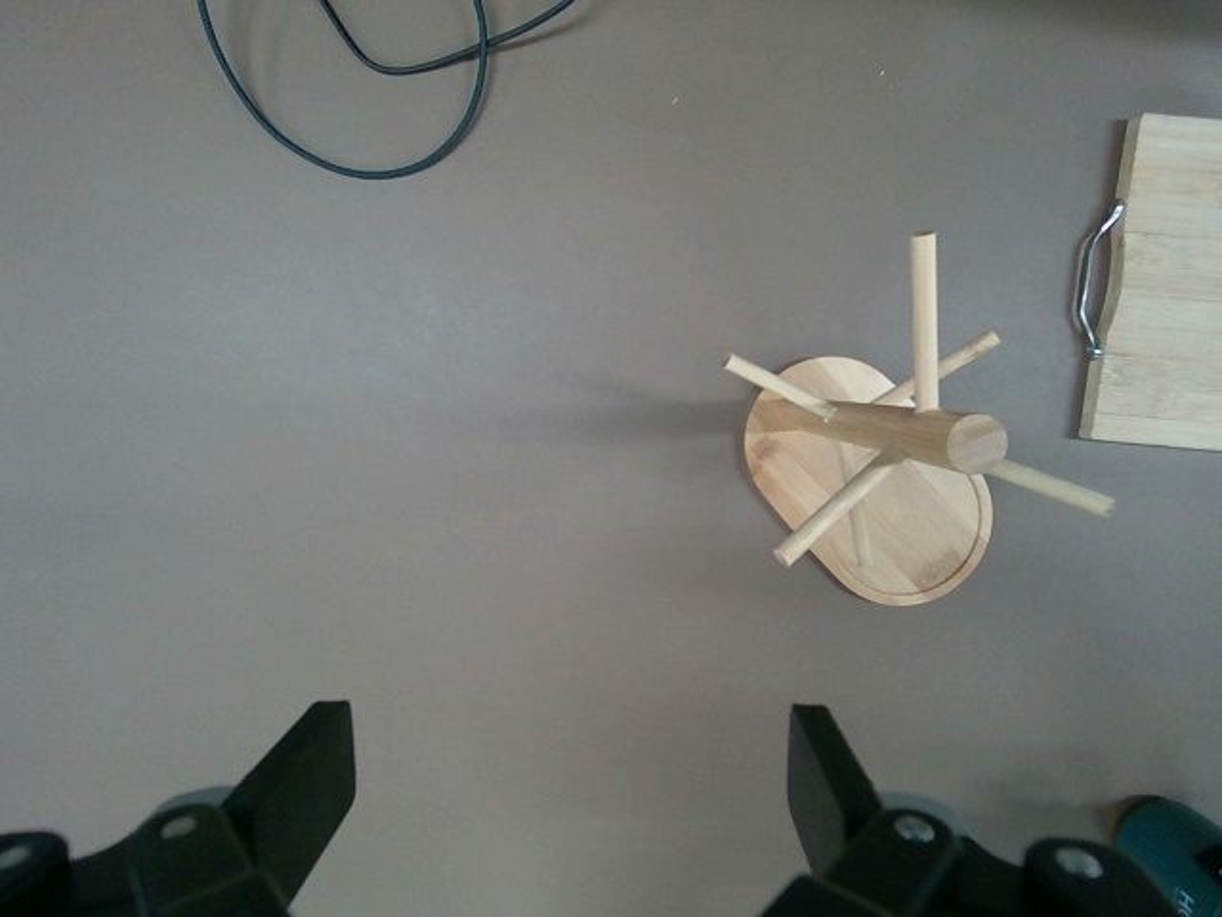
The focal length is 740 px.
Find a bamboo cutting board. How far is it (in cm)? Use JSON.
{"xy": [1156, 377], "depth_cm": 55.8}
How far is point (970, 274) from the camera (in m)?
0.57
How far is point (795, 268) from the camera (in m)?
0.57
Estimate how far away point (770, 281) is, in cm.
56.8
